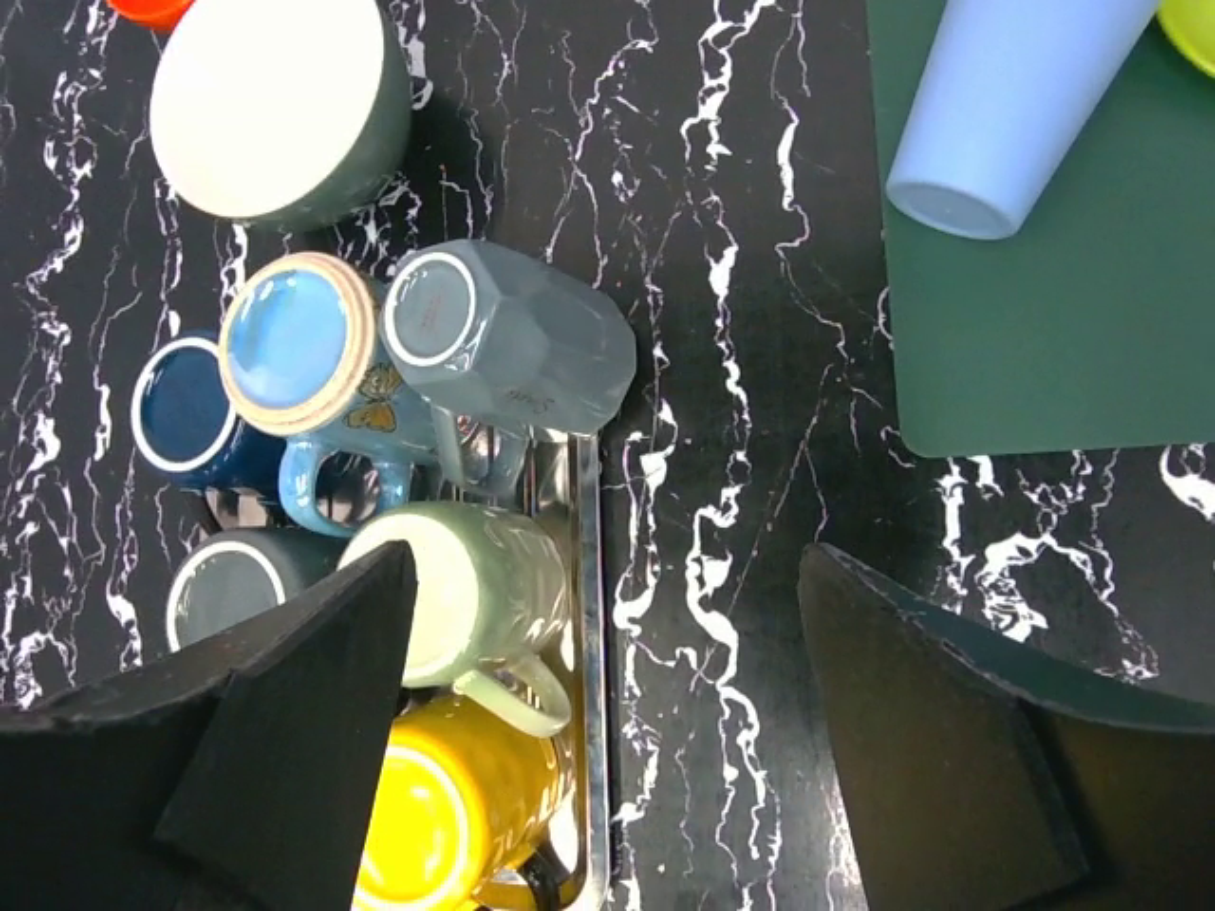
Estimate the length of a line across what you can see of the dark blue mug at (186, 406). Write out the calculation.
True span ≈ 8.2 cm
Opposite edges: (154, 356), (239, 490)
Span in the image = √((239 - 154)² + (490 - 356)²) = 159 px
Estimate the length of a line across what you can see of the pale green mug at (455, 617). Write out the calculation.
True span ≈ 8.1 cm
Opposite edges: (452, 503), (458, 691)
Span in the image = √((458 - 452)² + (691 - 503)²) = 188 px
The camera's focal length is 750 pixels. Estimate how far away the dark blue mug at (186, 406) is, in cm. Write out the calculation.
Depth = focal length · true span / span in the image = 750 · 8.2 / 159 = 38.7 cm
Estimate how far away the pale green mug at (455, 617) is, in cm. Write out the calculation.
Depth = focal length · true span / span in the image = 750 · 8.1 / 188 = 32.3 cm
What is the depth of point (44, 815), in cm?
5.4
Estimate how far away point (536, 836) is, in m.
0.364
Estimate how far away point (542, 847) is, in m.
0.377
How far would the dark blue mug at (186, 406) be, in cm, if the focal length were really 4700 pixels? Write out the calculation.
Depth = focal length · true span / span in the image = 4700 · 8.2 / 159 = 242.4 cm
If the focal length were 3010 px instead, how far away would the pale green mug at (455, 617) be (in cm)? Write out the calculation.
Depth = focal length · true span / span in the image = 3010 · 8.1 / 188 = 129.7 cm
